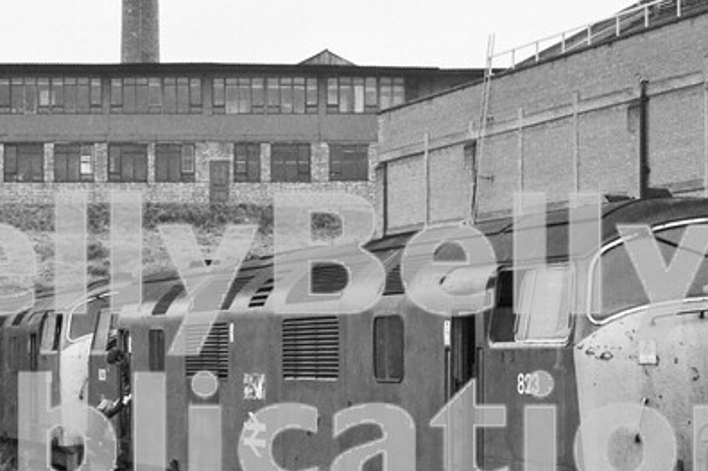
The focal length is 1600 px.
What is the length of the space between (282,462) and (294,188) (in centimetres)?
5724

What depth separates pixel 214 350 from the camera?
16.9 m

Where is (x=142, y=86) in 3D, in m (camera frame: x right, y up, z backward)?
(-9.58, 6.73, -72.47)

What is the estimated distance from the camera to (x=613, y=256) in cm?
1085

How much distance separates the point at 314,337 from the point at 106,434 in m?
6.28

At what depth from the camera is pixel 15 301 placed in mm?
26550

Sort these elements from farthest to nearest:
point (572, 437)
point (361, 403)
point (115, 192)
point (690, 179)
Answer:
point (115, 192)
point (690, 179)
point (361, 403)
point (572, 437)

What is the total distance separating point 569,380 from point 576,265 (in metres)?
0.79

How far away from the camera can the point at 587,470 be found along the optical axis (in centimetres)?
1056

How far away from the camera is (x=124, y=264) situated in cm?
6445

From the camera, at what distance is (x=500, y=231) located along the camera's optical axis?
1217 cm

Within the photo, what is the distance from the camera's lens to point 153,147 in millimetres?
72409

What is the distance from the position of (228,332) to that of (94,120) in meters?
57.4

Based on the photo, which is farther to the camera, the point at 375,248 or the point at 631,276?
the point at 375,248

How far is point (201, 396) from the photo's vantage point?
56.2ft

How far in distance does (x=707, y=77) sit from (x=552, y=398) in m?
33.4

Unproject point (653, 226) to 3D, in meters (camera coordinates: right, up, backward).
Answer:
(2.05, 0.06, -11.05)

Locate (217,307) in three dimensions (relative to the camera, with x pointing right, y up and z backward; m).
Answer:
(-1.44, -0.76, -16.88)

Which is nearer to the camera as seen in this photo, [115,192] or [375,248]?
[375,248]

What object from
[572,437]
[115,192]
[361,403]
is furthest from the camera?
[115,192]

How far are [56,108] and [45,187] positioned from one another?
3.62m

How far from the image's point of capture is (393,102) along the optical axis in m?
73.7

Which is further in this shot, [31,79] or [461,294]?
[31,79]
